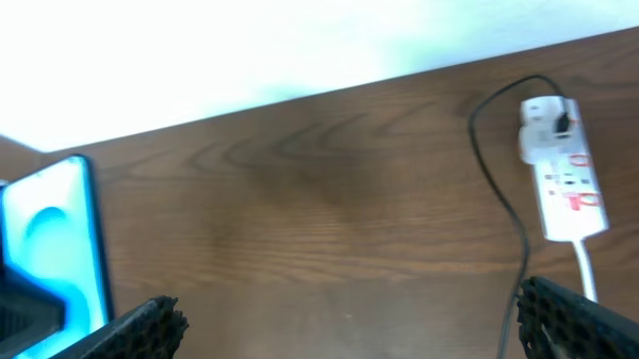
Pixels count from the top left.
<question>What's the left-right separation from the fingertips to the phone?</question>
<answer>From here, 7.1 inches left.</answer>
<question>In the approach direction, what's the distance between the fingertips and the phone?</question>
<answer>Around 4.4 inches to go.</answer>
